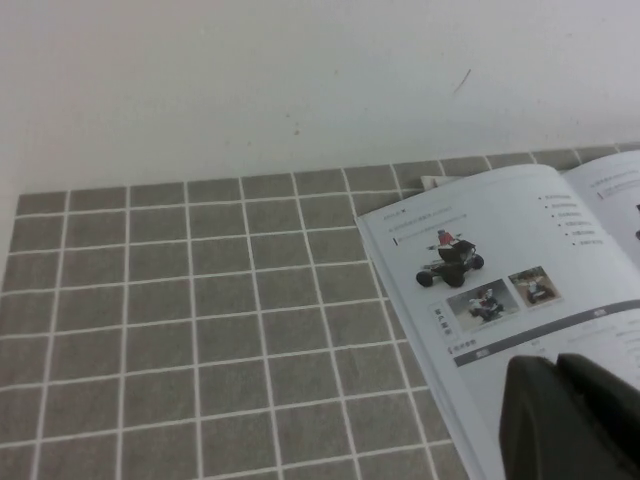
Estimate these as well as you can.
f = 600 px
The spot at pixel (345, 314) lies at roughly 46.7 cm from the camera.
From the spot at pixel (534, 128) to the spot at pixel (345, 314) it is 28.0 cm.
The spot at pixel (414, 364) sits 43.8 cm from the camera.
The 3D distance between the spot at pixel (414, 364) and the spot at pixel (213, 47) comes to 27.5 cm.
